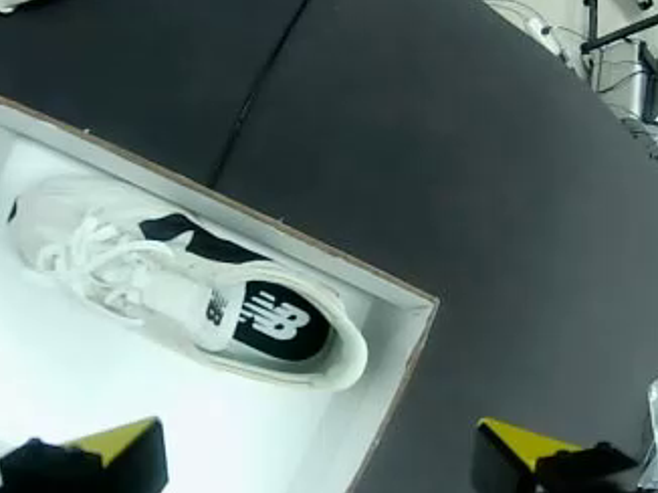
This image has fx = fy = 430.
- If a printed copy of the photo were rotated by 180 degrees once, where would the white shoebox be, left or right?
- Right
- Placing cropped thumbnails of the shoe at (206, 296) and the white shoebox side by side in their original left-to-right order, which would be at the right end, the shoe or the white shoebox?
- The shoe
